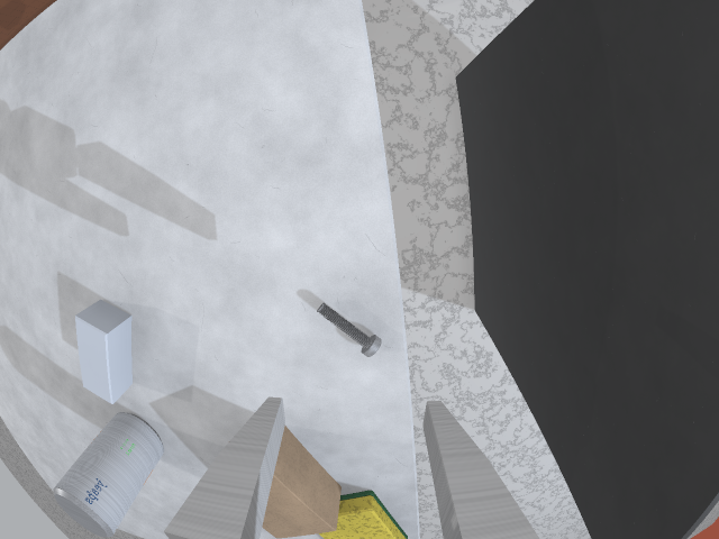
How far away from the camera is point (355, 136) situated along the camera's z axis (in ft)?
0.636

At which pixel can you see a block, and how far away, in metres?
(105, 349), 0.212 metres

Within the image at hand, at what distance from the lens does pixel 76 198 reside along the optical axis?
21.3 centimetres

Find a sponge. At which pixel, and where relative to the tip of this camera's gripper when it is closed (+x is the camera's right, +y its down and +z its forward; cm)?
[364, 519], offset (0.7, 17.3, 12.6)

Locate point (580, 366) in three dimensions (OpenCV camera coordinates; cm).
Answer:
(32.5, 14.3, 42.6)

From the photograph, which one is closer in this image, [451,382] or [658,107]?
[658,107]

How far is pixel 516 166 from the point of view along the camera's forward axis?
23.72 inches

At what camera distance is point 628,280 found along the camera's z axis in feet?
0.999

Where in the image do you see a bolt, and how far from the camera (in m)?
(351,329), 0.221 m

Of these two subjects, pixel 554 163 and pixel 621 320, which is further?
pixel 554 163

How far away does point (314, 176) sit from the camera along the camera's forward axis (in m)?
0.203

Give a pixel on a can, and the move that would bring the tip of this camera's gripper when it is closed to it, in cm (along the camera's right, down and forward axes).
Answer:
[110, 474], offset (-21.2, 11.4, 6.5)

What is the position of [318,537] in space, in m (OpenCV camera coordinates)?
(-0.049, 0.319, 0.327)

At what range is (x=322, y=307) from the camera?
21.9 centimetres

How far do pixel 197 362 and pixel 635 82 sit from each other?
0.474 metres

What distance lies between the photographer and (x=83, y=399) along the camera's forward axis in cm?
28.4

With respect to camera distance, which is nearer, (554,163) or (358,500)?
(358,500)

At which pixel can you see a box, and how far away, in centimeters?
(300, 493), 23.0 centimeters

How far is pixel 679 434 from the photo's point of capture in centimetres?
20.4

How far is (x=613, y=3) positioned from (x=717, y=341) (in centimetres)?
33.1

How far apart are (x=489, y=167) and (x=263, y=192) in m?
0.704

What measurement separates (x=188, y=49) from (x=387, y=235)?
183 millimetres
